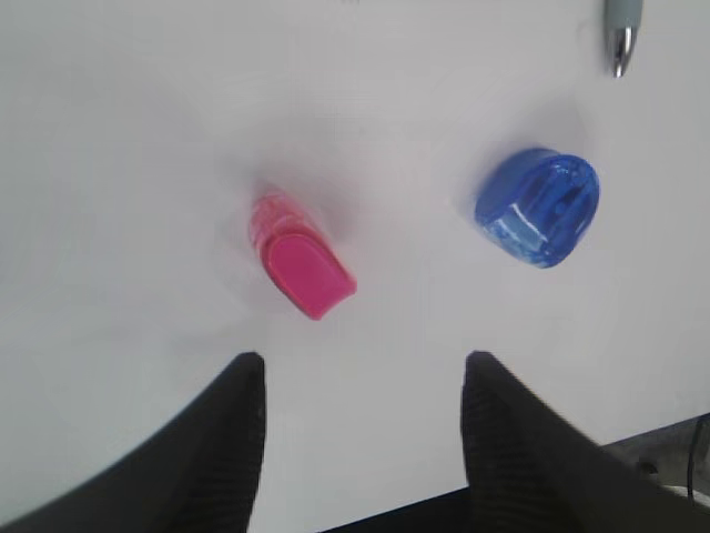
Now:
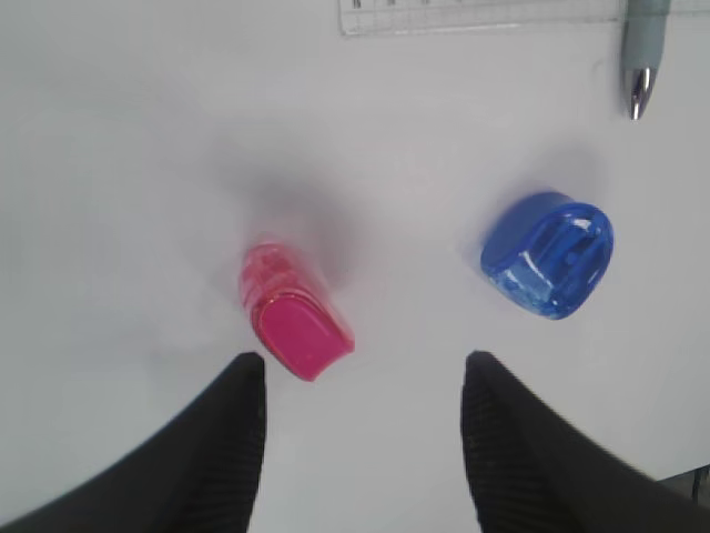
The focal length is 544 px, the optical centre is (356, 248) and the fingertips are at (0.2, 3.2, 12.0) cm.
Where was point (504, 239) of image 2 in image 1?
[495, 191]
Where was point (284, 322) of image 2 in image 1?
[292, 260]
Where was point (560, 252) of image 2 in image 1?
[549, 203]
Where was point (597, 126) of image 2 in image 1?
[582, 83]
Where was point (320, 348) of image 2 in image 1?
[325, 286]
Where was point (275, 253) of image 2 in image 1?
[281, 200]
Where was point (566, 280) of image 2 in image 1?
[555, 229]
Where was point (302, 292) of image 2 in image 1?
[308, 231]
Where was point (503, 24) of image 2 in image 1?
out of view
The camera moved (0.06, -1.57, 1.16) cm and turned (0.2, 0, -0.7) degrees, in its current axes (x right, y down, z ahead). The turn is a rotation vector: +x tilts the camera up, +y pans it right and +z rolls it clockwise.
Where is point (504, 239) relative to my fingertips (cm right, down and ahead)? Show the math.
Match in image 1: (495, 191)
Lens distortion: small
Without the rotation = (495, 191) rotated by (-0.2, 0, 0.7) degrees = (496, 195)
Parallax in y = 195 - 239 = -44 px
Pixels from centre = 195 - 248 = -53 px
Depth = (focal length × move down - pixels from centre × move ahead) / parallax = (544 × (-1.57) - (-53) × 1.16) / (-44) = (-854.08 - (-61.48)) / (-44) = -792.6 / (-44) = 18.0 cm
Right of the camera = (x - centre x) × depth / focal length = (504 - 356) × 18.0 / 544 = 4.9 cm
Down from the camera = (y - centre y) × depth / focal length = (239 - 248) × 18.0 / 544 = -0.3 cm
Offset = (right, down, depth) - fingertips = (4.9, -0.3, 18.0) - (0.2, 3.2, 12.0) = (4.7, -3.5, 6.0) cm
If I closed now, would that point be between the fingertips? no
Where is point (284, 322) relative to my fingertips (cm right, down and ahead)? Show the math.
Match in image 1: (292, 260)
Lens distortion: small
Without the rotation = (292, 260) rotated by (-0.2, 0, 0.7) degrees = (292, 261)
Parallax in y = 261 - 322 = -61 px
Pixels from centre = 261 - 248 = 13 px
Depth = (focal length × move down - pixels from centre × move ahead) / parallax = (544 × (-1.57) - 13 × 1.16) / (-61) = (-854.08 - 15.08) / (-61) = -869.16 / (-61) = 14.2 cm
Right of the camera = (x - centre x) × depth / focal length = (284 - 356) × 14.2 / 544 = -1.9 cm
Down from the camera = (y - centre y) × depth / focal length = (322 - 248) × 14.2 / 544 = 1.9 cm
Offset = (right, down, depth) - fingertips = (-1.9, 1.9, 14.2) - (0.2, 3.2, 12.0) = (-2.1, -1.3, 2.2) cm
If I closed now, would that point be between the fingertips? no
